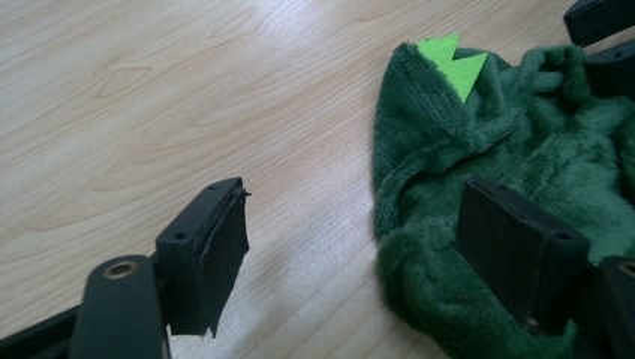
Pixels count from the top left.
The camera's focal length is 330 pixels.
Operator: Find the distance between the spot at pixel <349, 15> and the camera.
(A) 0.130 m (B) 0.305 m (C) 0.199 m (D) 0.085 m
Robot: (C)
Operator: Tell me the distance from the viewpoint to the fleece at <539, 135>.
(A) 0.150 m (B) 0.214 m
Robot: (A)
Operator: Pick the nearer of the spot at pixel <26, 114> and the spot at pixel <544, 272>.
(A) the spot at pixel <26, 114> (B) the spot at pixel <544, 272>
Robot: (B)
